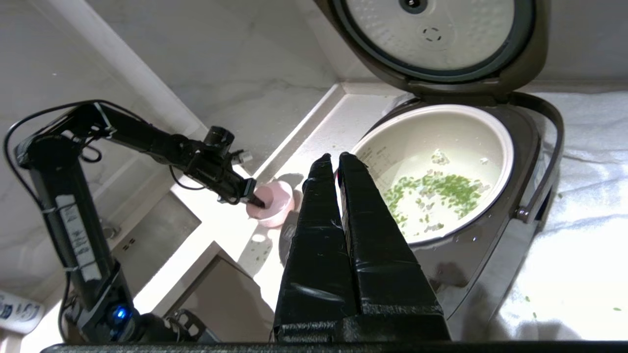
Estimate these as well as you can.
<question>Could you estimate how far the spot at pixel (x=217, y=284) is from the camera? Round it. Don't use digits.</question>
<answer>Eighty-one centimetres</answer>
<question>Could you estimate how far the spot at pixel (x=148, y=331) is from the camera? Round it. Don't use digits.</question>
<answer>Fifty-six centimetres</answer>
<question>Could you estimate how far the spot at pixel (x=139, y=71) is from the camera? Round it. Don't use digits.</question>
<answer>Seventy-five centimetres</answer>
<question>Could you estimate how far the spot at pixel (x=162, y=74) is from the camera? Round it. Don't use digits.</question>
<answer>Seventy centimetres</answer>
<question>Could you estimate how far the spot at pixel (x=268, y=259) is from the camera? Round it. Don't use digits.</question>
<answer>Seventy-two centimetres</answer>
